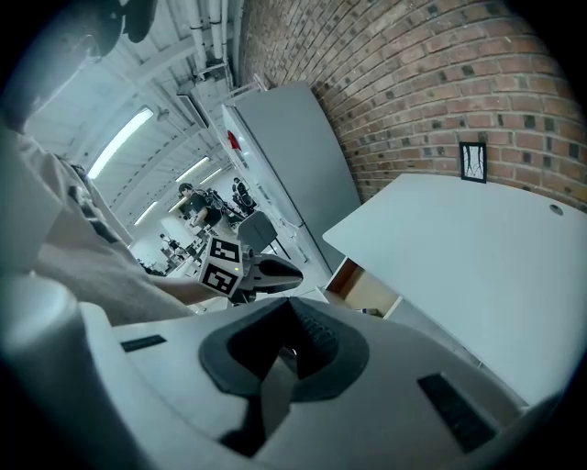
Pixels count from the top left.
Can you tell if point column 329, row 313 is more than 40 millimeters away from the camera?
Yes.
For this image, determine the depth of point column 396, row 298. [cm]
About 41.7 centimeters.
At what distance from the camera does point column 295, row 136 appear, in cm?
About 73.6 centimeters.
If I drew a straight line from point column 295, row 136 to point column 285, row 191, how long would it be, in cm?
About 34.3 centimeters.
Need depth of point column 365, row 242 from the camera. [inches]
About 16.6 inches.
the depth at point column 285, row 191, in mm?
About 825 millimeters.
